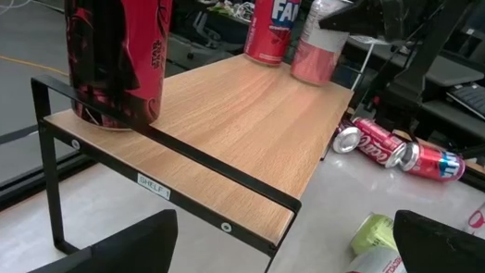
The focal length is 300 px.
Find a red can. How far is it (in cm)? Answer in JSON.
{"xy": [277, 27], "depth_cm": 44.6}
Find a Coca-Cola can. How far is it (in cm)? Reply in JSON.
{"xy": [381, 146], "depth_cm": 62.3}
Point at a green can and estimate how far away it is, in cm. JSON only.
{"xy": [374, 235], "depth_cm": 36.9}
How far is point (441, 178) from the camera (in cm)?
64.3
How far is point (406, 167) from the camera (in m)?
0.639
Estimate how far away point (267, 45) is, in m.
0.464
